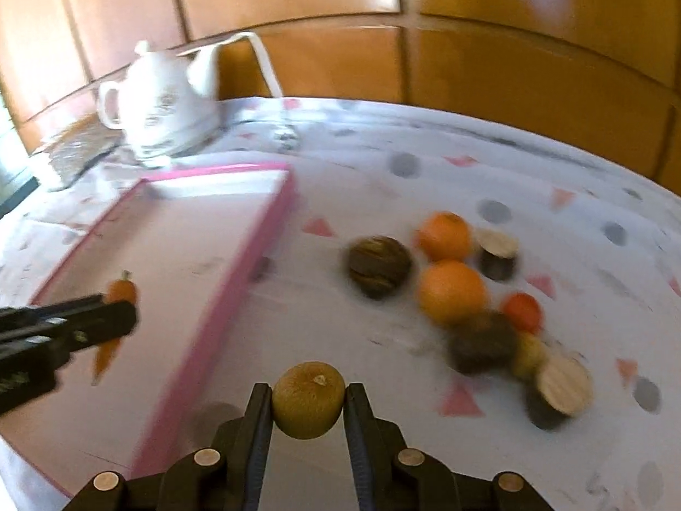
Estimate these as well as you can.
Input: Which direction should a lid resting on the carrot be shifted in the image to cover the red tomato at x=520, y=307 instead, right or left?
Options: right | left
Output: right
Input: Were the carrot and the small yellow fruit at x=310, y=394 swapped, would the camera then see the small yellow fruit at x=310, y=394 to the right or left of the carrot?
Options: right | left
Output: left
Input: Which of the carrot or the small yellow fruit at x=310, y=394 could the wrist camera touch with a shorter straight move?
Options: the small yellow fruit | the carrot
Output: the small yellow fruit
Input: To give the dark lumpy fruit at x=376, y=263 more sideways clearance from the red tomato at x=520, y=307, which way should the dark lumpy fruit at x=376, y=263 be slid in the image, left or right?
Options: left | right
Output: left
